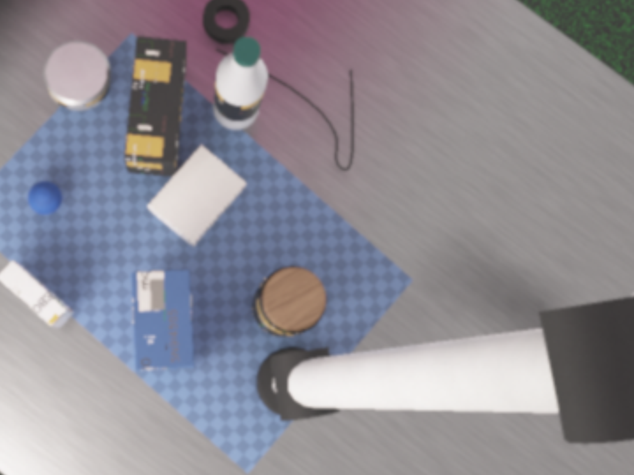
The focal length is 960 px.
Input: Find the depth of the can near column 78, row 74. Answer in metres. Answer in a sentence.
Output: In this image, the depth of the can near column 78, row 74 is roughly 1.210 m.
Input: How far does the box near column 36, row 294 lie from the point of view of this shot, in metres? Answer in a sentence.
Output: From the lens, the box near column 36, row 294 is about 1.127 m away.
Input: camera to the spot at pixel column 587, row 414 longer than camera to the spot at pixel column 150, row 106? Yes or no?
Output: no
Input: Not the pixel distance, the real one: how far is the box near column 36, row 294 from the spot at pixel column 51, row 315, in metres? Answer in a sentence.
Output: The vector from the box near column 36, row 294 to the spot at pixel column 51, row 315 has a length of 0.032 m.
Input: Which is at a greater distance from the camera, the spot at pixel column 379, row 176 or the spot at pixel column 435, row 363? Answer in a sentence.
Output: Of the spot at pixel column 379, row 176 and the spot at pixel column 435, row 363, the camera is farther from the spot at pixel column 379, row 176.
